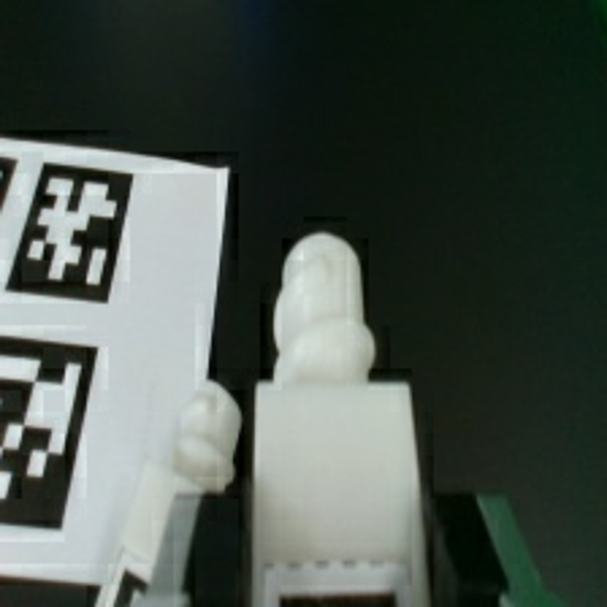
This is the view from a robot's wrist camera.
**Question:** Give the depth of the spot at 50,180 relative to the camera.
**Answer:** The spot at 50,180 sits about 8.8in away.

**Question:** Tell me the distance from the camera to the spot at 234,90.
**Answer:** Approximately 10.3in.

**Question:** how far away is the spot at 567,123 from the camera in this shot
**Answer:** 11.0in from the camera.

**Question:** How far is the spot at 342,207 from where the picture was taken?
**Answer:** 9.3in or so.

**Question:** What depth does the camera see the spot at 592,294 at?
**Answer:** 9.1in, roughly.

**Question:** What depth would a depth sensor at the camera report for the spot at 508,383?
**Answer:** 8.1in, roughly.

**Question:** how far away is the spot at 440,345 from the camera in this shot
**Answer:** 8.3in, roughly.

